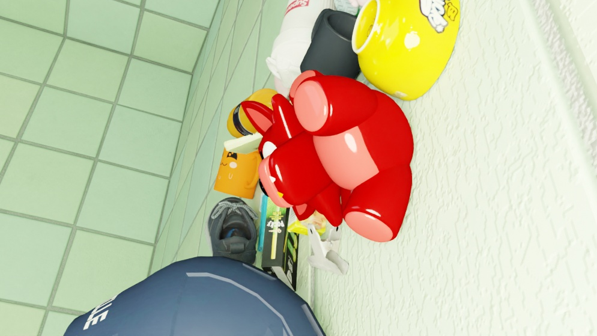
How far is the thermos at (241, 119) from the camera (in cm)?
107.8
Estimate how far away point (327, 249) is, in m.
0.599
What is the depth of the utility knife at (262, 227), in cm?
91.3
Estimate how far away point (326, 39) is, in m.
0.658
